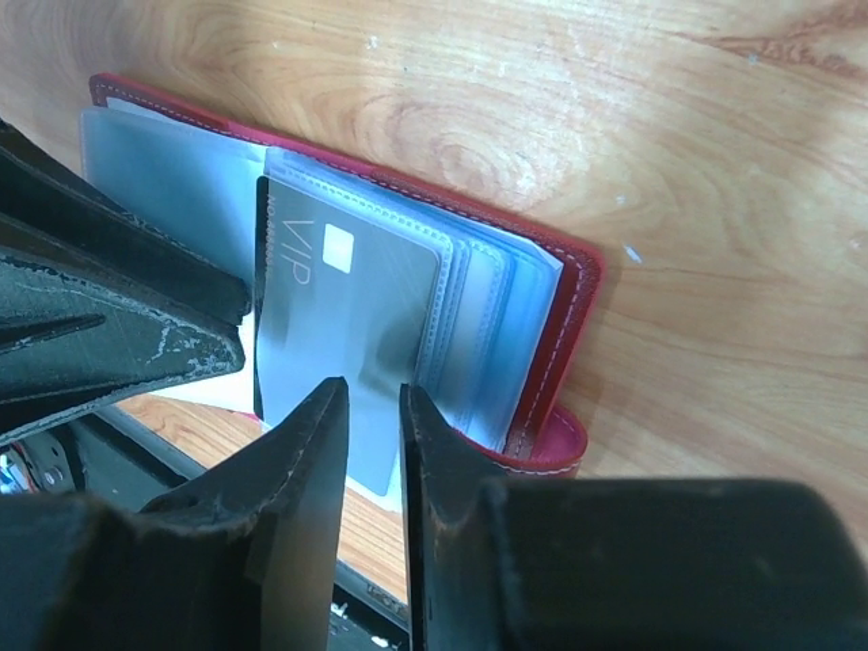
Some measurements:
I need to move sideways to line up with the grey card at <347, 281>, and the move is 0.6 cm left.
I need to move sideways to line up with the red card holder at <547, 440>, and the move is 4.2 cm right.
To be level with the grey card at <347, 281>, the gripper must still advance 2.1 cm.
